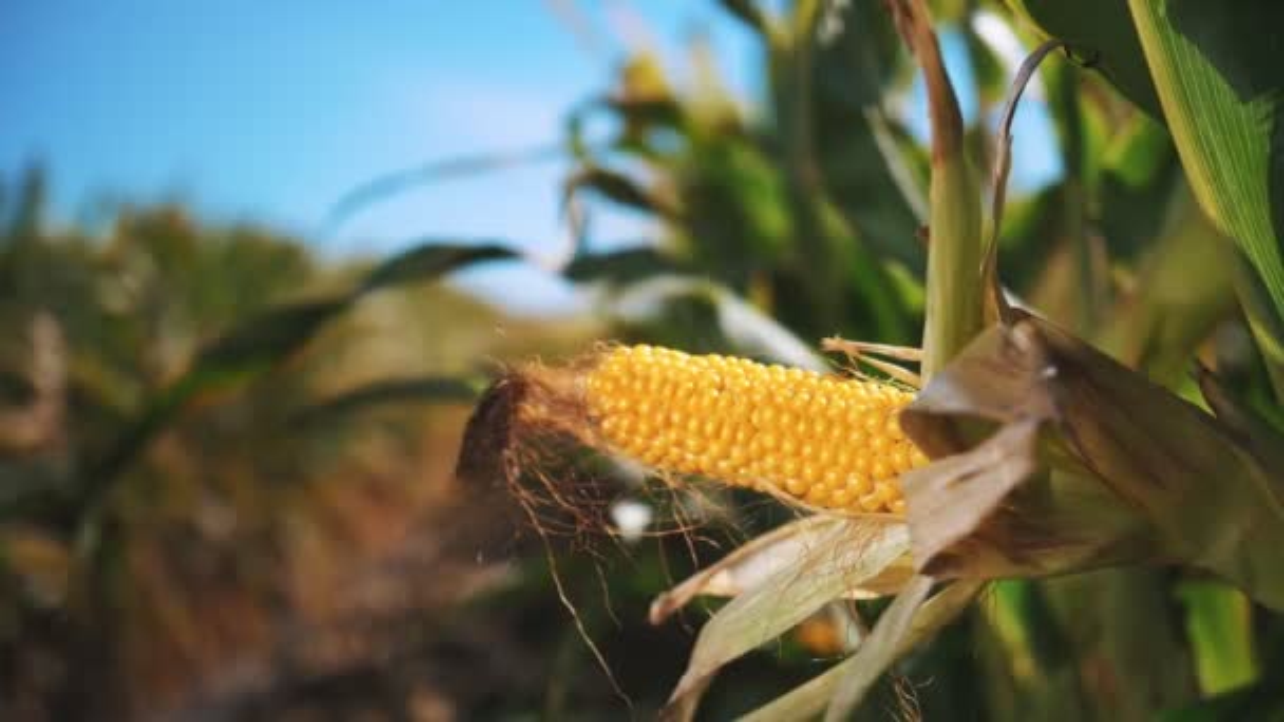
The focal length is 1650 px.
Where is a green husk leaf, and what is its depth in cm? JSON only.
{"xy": [769, 564], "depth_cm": 63.2}
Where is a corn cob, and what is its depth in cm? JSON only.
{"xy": [754, 427], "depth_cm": 58.5}
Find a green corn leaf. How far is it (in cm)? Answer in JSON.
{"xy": [271, 349], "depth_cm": 98.4}
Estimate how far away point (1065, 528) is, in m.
0.537
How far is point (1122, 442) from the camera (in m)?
0.525
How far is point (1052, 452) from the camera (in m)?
0.537
